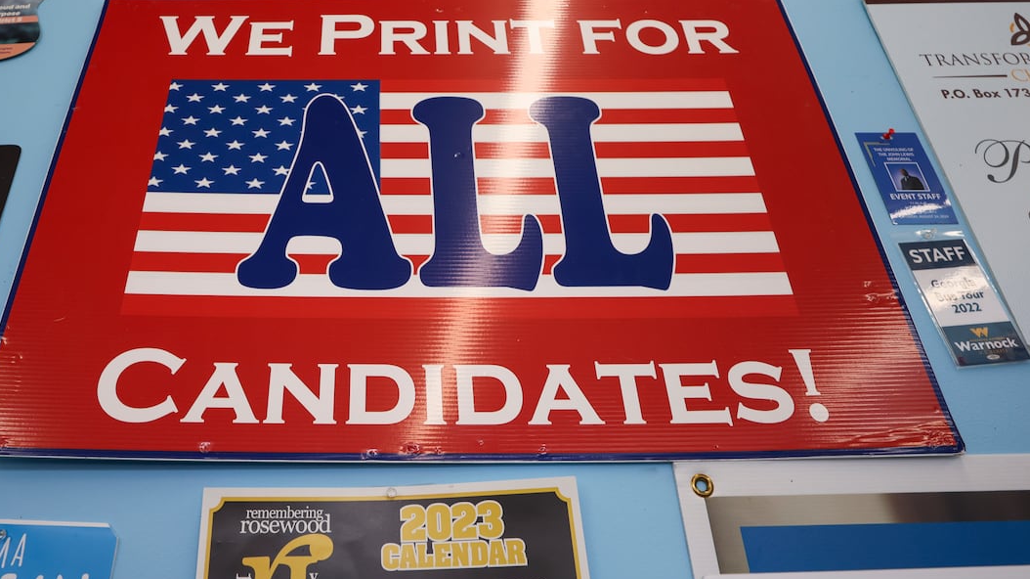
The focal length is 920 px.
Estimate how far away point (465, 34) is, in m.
0.792
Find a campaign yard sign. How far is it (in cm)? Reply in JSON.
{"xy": [456, 244], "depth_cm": 68.1}
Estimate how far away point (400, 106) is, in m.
0.749
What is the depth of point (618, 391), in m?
0.620
